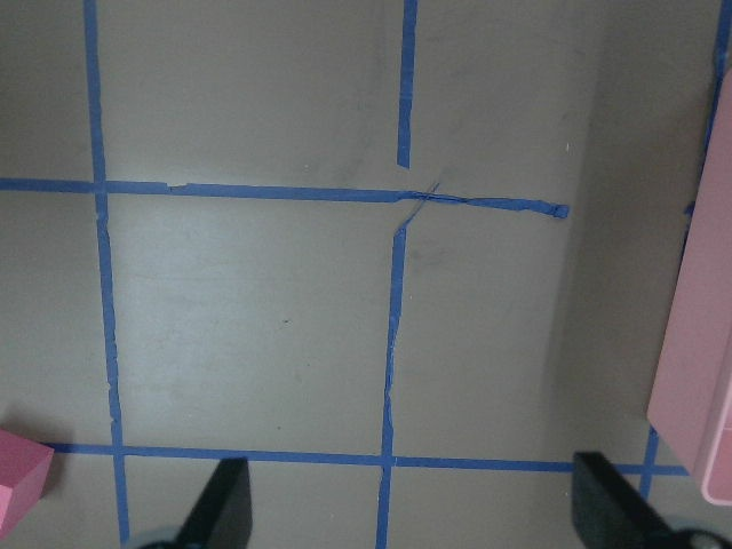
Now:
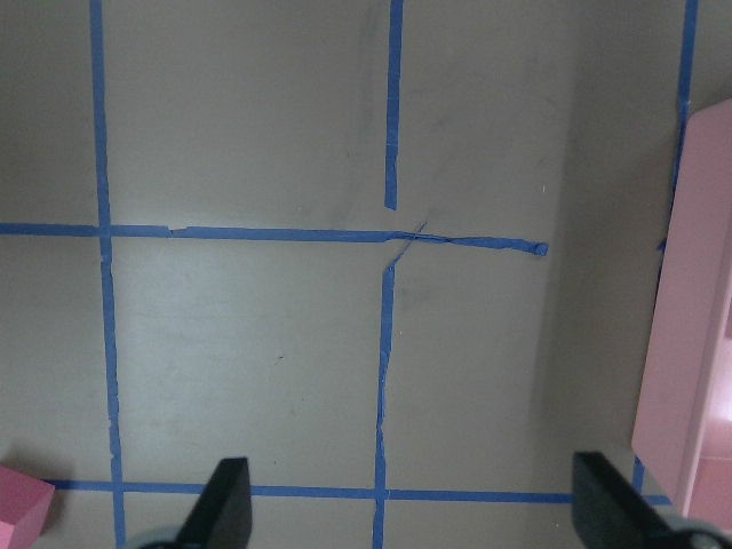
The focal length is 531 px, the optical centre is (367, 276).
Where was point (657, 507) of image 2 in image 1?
[672, 480]
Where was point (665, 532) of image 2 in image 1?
on the gripper
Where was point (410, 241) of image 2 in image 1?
[423, 202]
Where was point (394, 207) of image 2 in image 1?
[406, 165]
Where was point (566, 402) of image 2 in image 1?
[581, 371]
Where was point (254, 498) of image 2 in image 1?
[256, 466]
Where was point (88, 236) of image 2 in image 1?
[83, 192]
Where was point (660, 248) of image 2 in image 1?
[687, 212]
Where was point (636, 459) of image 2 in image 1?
[652, 429]
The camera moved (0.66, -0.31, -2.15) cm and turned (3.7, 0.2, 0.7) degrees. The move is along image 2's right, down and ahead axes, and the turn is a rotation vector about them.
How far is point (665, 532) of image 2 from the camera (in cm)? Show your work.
Same point in image 1: it moves with the camera, so can't triangulate
Depth ≈ 11.0 cm
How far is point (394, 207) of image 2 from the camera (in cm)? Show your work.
Same point in image 1: (406, 165)
Lens distortion: small
With the camera's turn undone = (406, 165) rotated by (-3.7, -0.2, -0.7) degrees = (403, 200)
Parallax in x = 403 − 394 = 9 px, too small to triangulate
Depth ≈ 44.6 cm
